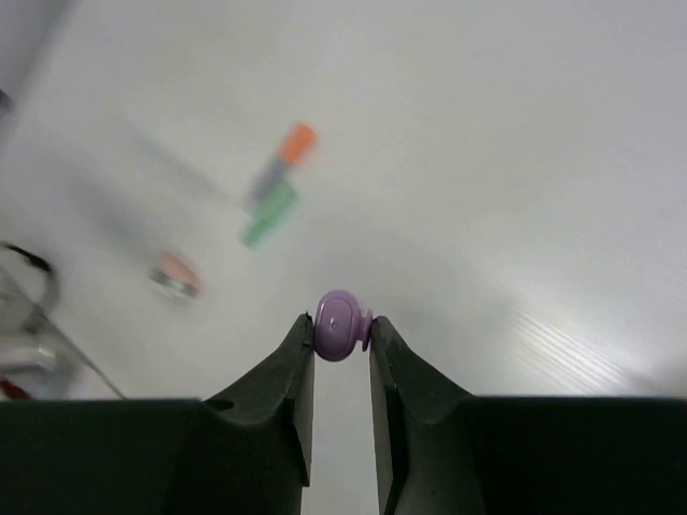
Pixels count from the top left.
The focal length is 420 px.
- more distant of the green highlighter @ (269, 210) / pixel (642, 216): the green highlighter @ (269, 210)
- less depth (the small pinkish block @ (174, 274) vs the pink-purple highlighter @ (341, 325)): the pink-purple highlighter
- depth reading for the orange-tipped highlighter @ (297, 141): 19 inches
- pixel (239, 193) distance from lens: 20 inches
- nearer the camera, pixel (506, 299) or pixel (251, 366): pixel (506, 299)
